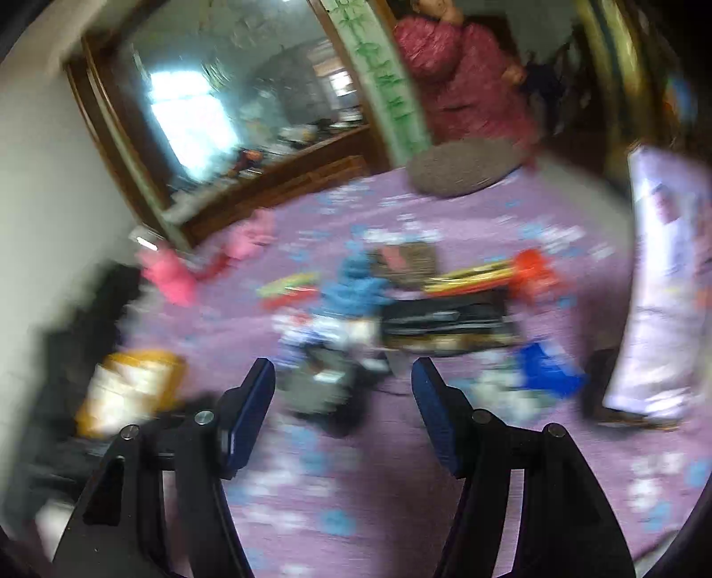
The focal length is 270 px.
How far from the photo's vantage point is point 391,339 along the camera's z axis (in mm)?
218

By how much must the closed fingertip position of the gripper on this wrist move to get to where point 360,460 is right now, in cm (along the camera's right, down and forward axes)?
(1.3, 9.2, 5.1)

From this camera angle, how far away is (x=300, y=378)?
20.0cm

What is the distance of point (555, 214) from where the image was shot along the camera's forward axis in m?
0.280

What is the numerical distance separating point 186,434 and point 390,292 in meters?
0.271

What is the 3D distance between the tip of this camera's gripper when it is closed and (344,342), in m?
0.102

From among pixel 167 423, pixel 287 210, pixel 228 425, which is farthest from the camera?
pixel 287 210

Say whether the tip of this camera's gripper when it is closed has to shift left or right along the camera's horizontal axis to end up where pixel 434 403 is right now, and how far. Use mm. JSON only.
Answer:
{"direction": "right", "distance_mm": 31}

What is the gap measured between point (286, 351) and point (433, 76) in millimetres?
984

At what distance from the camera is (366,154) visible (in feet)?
3.530

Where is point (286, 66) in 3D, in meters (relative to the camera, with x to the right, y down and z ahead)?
(-0.254, -1.041, 0.931)

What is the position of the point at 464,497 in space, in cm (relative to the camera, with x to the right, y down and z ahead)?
(2.9, 4.8, 4.6)

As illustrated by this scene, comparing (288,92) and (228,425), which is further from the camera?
(288,92)

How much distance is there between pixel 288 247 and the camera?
0.512 meters

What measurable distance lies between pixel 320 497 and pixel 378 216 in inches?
16.76

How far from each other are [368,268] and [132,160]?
1.608 metres

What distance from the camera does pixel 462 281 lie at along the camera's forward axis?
224 mm

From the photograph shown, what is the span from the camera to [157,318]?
21.57 inches

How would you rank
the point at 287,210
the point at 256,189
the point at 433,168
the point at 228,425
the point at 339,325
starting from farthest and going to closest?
the point at 256,189
the point at 287,210
the point at 433,168
the point at 339,325
the point at 228,425

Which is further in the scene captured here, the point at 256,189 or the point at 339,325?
the point at 256,189

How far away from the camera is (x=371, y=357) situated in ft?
0.759

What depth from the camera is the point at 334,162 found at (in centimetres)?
108.8

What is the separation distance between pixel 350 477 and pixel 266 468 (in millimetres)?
80

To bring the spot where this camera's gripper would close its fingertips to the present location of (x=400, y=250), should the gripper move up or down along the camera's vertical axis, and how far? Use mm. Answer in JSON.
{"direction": "up", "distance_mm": 81}

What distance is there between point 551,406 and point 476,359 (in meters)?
0.081

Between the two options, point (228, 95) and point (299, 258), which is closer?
point (299, 258)

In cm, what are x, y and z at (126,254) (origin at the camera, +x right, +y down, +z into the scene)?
(-136.7, -24.1, 134.0)
